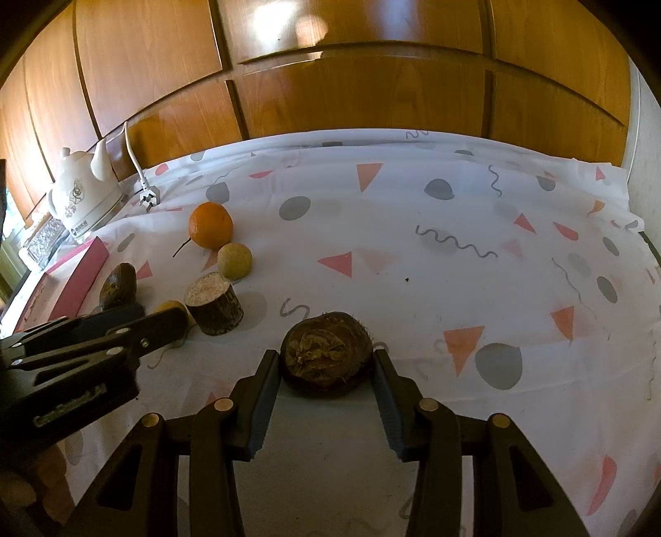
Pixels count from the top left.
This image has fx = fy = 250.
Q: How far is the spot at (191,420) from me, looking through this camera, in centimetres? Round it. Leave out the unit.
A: 7
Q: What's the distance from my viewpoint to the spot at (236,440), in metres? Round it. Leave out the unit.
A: 0.06
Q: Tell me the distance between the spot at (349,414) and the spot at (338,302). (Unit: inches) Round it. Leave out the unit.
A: 3
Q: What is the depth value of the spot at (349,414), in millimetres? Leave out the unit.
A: 106
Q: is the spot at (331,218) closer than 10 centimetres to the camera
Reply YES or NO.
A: NO
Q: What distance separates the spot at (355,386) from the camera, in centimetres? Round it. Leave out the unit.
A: 11
